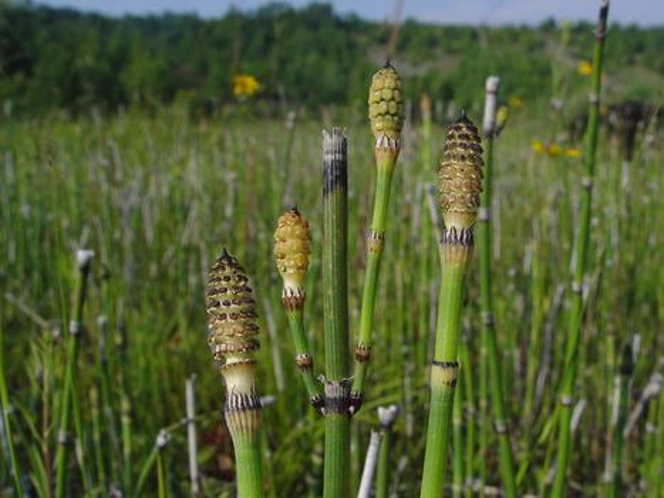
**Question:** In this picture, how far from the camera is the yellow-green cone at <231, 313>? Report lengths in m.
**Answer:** The yellow-green cone at <231, 313> is at a depth of 0.198 m.

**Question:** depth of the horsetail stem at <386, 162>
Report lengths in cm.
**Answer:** From the viewpoint of this photo, the horsetail stem at <386, 162> is 22.0 cm away.

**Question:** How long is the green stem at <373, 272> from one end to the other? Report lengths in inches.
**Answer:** In the real world, the longest dimension of the green stem at <373, 272> is about 1.9 in.

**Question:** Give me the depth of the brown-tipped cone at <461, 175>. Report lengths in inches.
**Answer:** From the viewpoint of this photo, the brown-tipped cone at <461, 175> is 7.9 in away.

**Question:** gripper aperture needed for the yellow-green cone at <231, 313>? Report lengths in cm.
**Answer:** Measured across, the yellow-green cone at <231, 313> comes to 0.8 cm.

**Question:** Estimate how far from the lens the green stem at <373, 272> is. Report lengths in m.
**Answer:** From the lens, the green stem at <373, 272> is about 0.223 m away.

